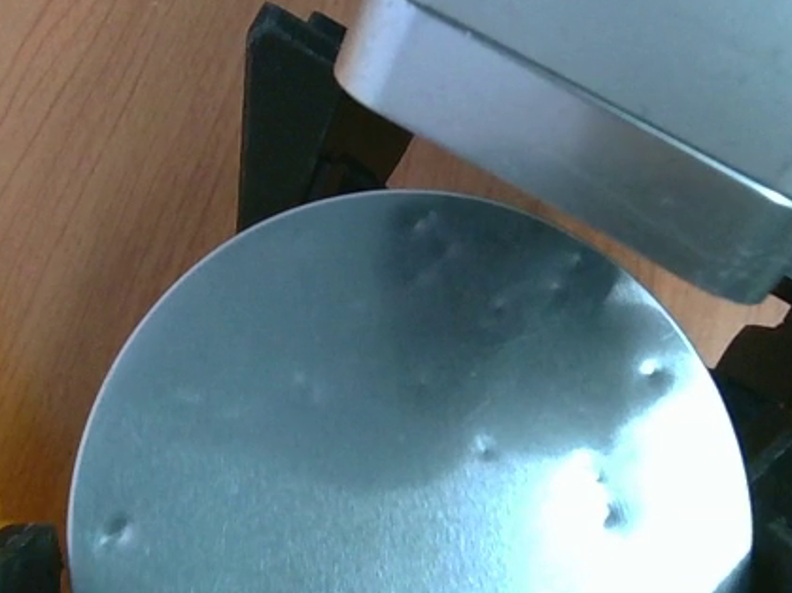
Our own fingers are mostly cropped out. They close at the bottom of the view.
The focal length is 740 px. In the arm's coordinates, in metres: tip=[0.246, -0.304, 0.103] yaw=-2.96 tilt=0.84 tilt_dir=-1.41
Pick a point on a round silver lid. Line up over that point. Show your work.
Round silver lid: at (409, 497)
Where the gripper would land: (404, 574)
Gap right in the picture ≈ 0.000 m
Gap up in the picture ≈ 0.008 m
Picture right, in the arm's axes = (cos(yaw), sin(yaw)) = (cos(-2.96), sin(-2.96)) = (-0.984, -0.181)
Picture up, in the arm's axes = (-sin(yaw), cos(yaw)) = (0.181, -0.984)
Move = gap right × picture right + gap up × picture up = 0.000 × (-0.984, -0.181) + 0.008 × (0.181, -0.984) = (0.001, -0.008) m
New position = tip + move = (0.246, -0.304) + (0.001, -0.008) = (0.247, -0.312) m
Length of the move = √(0.001² + (-0.008)²) = 0.008 m
Already lined up (within 0.02 m)? 0.008 < 0.02, so yes
